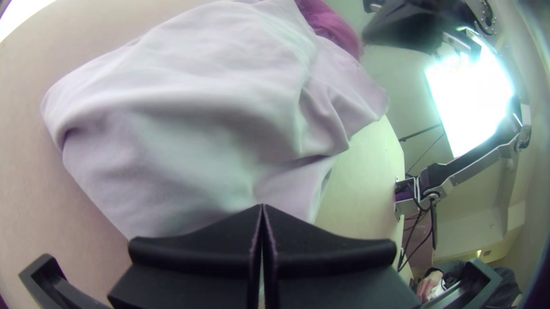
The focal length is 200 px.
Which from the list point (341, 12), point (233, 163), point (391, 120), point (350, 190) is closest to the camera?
point (233, 163)

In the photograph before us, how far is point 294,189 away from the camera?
133 mm

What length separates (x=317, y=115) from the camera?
14.8 cm

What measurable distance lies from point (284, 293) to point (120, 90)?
0.090m

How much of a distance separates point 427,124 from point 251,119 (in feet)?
5.666

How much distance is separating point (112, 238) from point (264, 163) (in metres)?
0.109

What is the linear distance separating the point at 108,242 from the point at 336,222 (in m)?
0.227

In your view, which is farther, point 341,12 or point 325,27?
point 341,12

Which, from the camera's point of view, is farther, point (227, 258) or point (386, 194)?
point (386, 194)

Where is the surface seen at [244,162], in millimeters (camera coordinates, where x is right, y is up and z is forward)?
(-9, -2, 107)

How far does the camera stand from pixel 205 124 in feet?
0.274

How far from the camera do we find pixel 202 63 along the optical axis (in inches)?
3.75

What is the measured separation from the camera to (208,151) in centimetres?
8.7

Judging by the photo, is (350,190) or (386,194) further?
(386,194)

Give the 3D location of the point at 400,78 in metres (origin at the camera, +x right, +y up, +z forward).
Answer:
(1.168, 0.676, 1.259)

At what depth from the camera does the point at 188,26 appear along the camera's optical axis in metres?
0.108

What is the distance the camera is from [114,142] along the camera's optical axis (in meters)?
0.062

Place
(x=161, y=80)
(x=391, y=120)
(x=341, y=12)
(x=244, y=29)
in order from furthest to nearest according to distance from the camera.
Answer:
(x=391, y=120), (x=341, y=12), (x=244, y=29), (x=161, y=80)

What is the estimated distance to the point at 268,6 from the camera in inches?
6.84

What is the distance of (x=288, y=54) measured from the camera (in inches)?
4.97

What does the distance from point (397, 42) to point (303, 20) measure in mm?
122

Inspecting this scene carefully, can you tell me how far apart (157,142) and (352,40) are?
1.386ft

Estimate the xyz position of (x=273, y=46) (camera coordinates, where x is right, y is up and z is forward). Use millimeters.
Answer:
(9, 79, 124)
